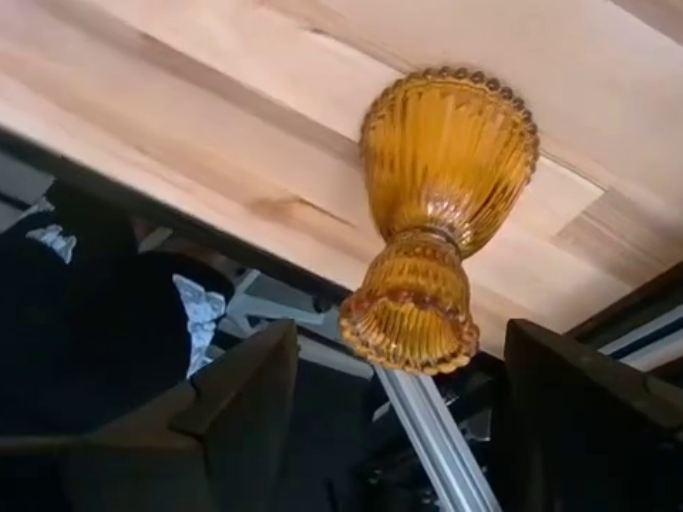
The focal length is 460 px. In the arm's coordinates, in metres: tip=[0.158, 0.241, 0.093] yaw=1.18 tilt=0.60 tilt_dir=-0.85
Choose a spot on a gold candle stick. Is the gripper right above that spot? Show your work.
Gold candle stick: pixel (450, 130)
Spot straight below the gripper: (466, 140)
Offset right in the image: about -0.006 m
Offset up in the image: about 0.001 m
Image right, in the arm's axes = (cos(yaw), sin(yaw)) = (cos(1.18), sin(1.18)) = (0.381, 0.925)
Image up, in the arm's axes = (-sin(yaw), cos(yaw)) = (-0.925, 0.381)
Move = offset right * image right + offset up * image up = -0.006 * (0.381, 0.925) + 0.001 * (-0.925, 0.381) = (-0.003, -0.005) m
New position = tip + move = (0.158, 0.241) + (-0.003, -0.005) = (0.155, 0.236) m
Length of the move = sqrt((-0.003)^2 + (-0.005)^2) = 0.006 m
Lined up (within 0.02 m)? 0.006 < 0.02, so yes
